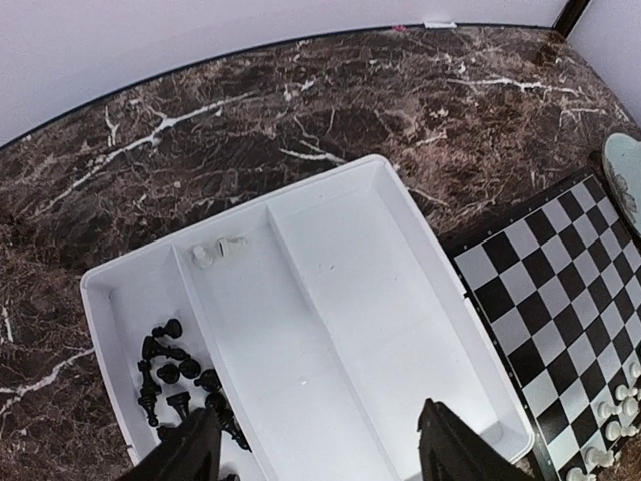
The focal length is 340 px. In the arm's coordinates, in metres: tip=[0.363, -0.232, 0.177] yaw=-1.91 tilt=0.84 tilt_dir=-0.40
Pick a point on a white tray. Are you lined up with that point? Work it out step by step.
White tray: pixel (333, 323)
Spot straight below the gripper: (304, 402)
Offset right in the image ≈ 0.022 m
Offset up in the image ≈ 0.061 m
Image right, in the arm's axes = (cos(yaw), sin(yaw)) = (cos(-1.91), sin(-1.91)) = (-0.333, -0.943)
Image up, in the arm's axes = (-sin(yaw), cos(yaw)) = (0.943, -0.333)
Move = offset right × image right + offset up × image up = 0.022 × (-0.333, -0.943) + 0.061 × (0.943, -0.333) = (0.050, -0.041) m
New position = tip + move = (0.363, -0.232) + (0.050, -0.041) = (0.413, -0.273) m
Distance to move = √(0.050² + (-0.041)²) = 0.065 m
Lined up (within 0.02 m)? 0.065 ≥ 0.02, so no
